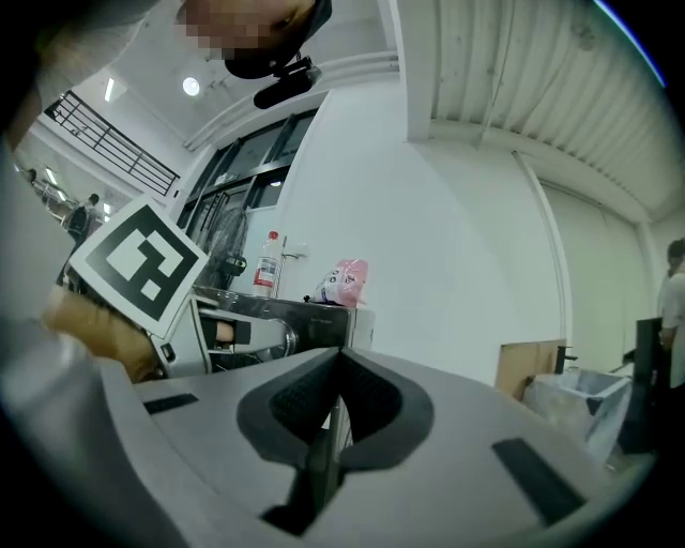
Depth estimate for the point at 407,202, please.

102.5 centimeters.

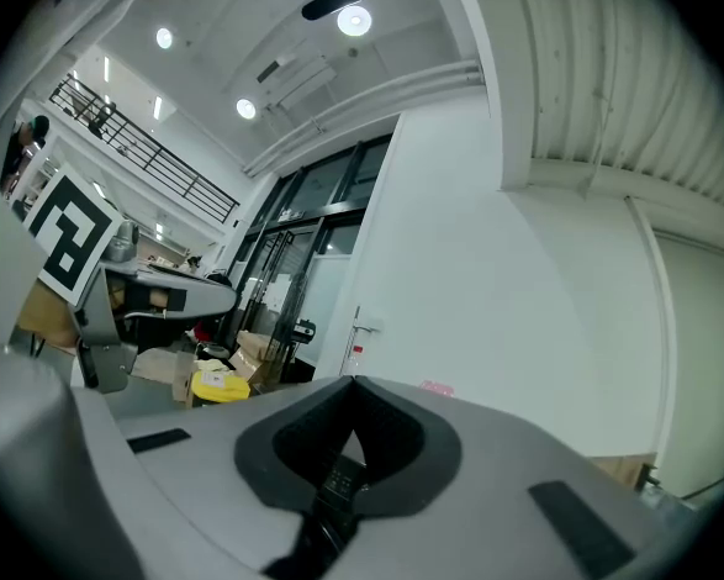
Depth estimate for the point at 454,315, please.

99.9 centimeters.

